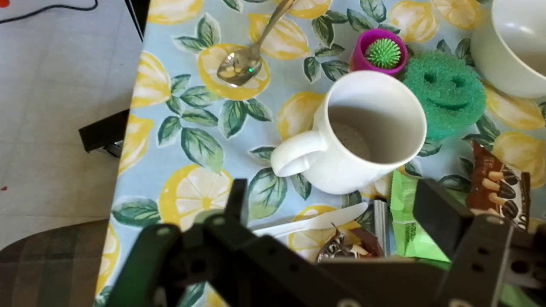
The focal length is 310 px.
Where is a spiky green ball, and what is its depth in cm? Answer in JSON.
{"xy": [383, 53], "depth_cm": 34.7}
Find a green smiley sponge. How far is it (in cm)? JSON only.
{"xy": [443, 100], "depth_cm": 33.4}
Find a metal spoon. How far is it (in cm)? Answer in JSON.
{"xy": [241, 65], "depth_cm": 32.4}
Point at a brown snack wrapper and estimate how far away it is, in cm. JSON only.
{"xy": [351, 247], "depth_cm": 28.2}
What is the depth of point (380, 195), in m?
0.32
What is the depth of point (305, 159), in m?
0.28
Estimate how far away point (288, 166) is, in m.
0.27
